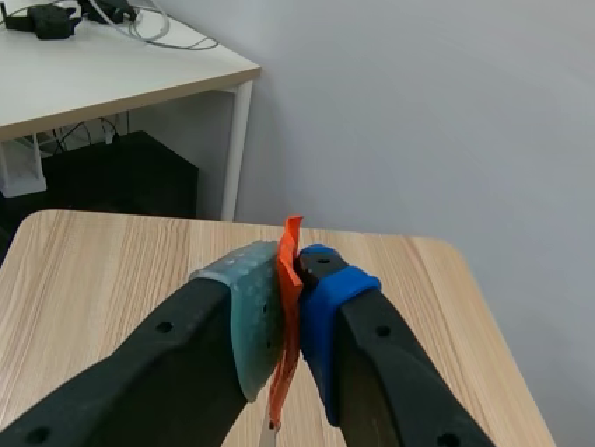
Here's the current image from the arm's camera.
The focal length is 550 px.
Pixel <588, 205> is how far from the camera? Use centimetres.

Maybe 84.3 centimeters.

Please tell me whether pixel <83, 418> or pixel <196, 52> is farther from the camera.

Pixel <196, 52>, it's more distant.

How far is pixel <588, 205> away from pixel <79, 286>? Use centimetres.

Best guess: 74.7 centimeters.

